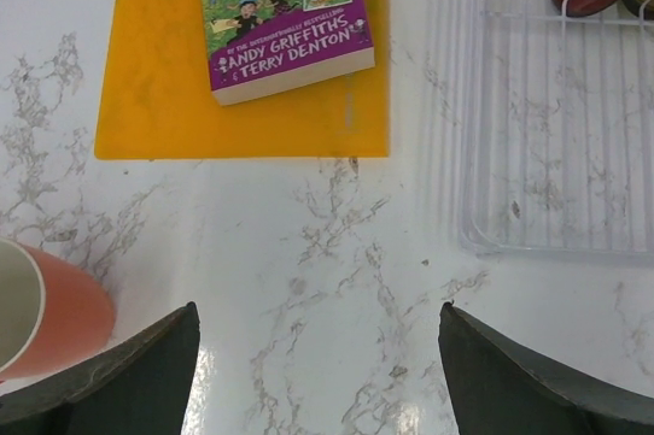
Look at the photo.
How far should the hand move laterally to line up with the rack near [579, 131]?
right by 20.5 cm
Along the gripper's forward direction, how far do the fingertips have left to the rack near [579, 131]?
22.9 cm
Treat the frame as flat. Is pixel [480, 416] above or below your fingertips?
below
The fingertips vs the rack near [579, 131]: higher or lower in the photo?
lower
